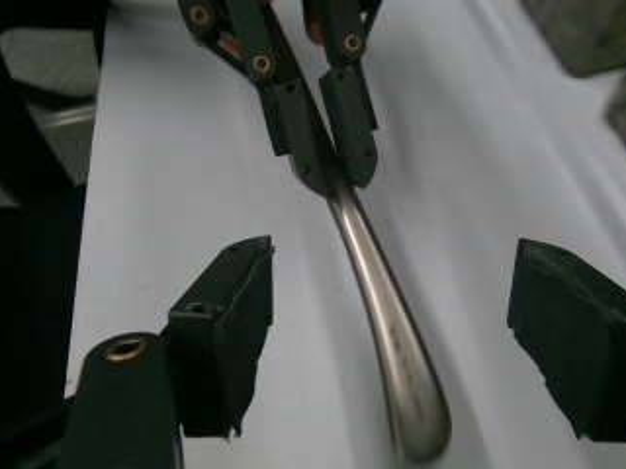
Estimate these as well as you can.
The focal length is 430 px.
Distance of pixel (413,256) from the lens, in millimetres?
About 180mm.
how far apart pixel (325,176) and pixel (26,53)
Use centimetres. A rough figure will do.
About 153cm.
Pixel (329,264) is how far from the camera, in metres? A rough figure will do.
About 0.19m.
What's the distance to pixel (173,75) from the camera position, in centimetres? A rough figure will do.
About 26cm.
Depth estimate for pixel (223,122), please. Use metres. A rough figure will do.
About 0.24m.
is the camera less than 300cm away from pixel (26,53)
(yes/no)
Yes.
